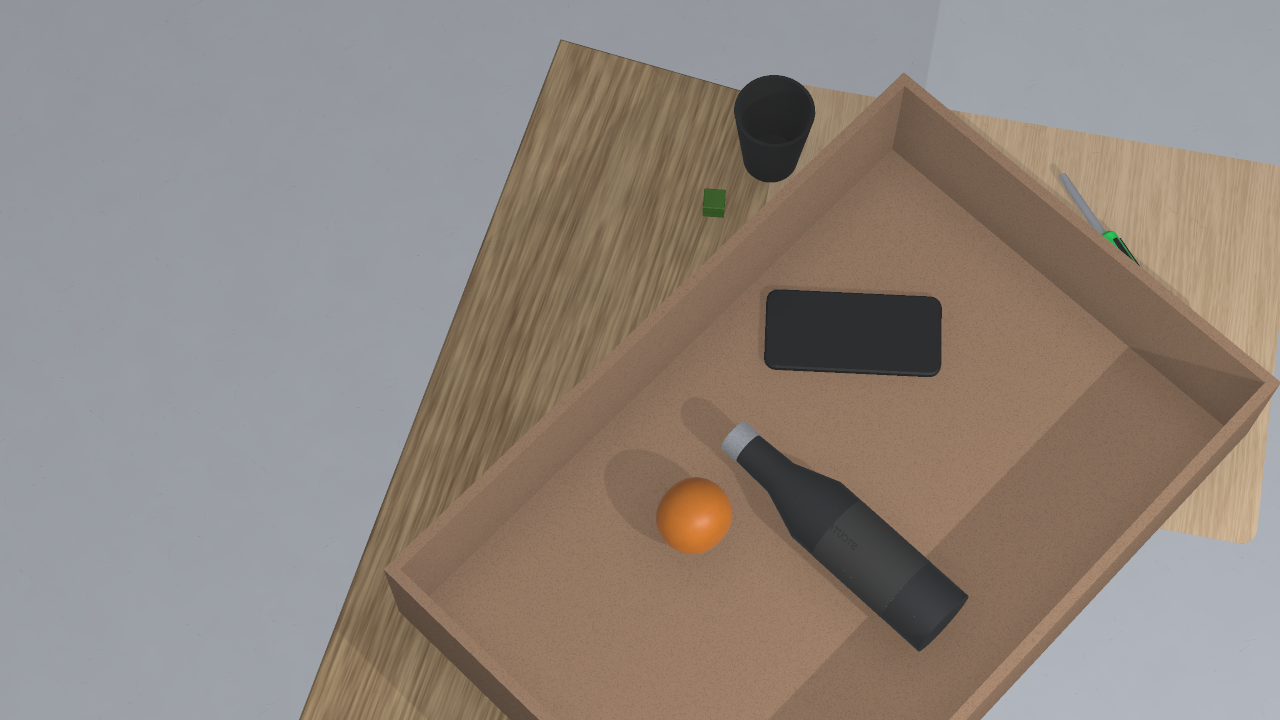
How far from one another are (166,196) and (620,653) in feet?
3.997

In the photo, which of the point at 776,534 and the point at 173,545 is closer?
the point at 776,534

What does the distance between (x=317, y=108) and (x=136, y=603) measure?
65.7cm

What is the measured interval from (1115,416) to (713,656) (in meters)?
0.397

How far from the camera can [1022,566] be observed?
1.976 m

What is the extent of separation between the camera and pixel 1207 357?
1.952 meters

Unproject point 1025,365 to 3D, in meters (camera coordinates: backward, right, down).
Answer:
(-2.041, 0.326, 0.005)

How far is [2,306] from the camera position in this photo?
288.9 cm

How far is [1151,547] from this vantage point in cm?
276.6

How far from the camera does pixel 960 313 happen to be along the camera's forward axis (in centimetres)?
206.0

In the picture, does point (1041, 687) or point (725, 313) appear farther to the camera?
point (1041, 687)

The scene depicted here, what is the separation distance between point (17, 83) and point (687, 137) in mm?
1204

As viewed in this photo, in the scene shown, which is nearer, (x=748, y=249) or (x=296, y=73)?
(x=748, y=249)

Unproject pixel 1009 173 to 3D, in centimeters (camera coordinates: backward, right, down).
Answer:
(-198.0, 30.3, -15.3)

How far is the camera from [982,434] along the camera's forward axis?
2.019m

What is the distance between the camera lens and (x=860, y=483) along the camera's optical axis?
6.574ft

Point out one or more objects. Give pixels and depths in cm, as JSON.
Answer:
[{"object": "cup", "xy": [773, 125], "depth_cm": 211.0}, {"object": "cube", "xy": [714, 203], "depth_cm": 208.3}]

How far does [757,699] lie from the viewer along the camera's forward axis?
193.7 cm
